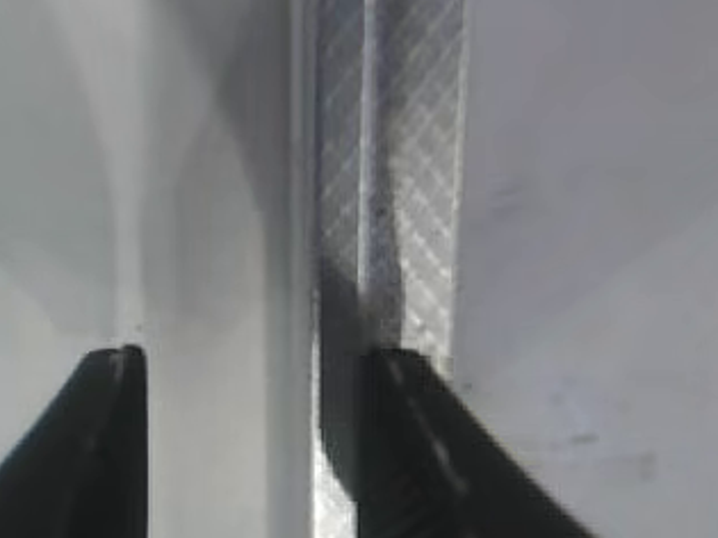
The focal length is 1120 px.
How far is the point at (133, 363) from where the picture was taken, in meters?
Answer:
0.112
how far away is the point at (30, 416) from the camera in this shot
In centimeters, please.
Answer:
13.0
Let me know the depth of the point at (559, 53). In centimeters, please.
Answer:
12.1
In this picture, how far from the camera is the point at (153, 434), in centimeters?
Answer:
13.4
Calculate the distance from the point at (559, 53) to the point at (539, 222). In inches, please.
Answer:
0.8
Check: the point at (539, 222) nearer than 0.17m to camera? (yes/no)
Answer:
yes
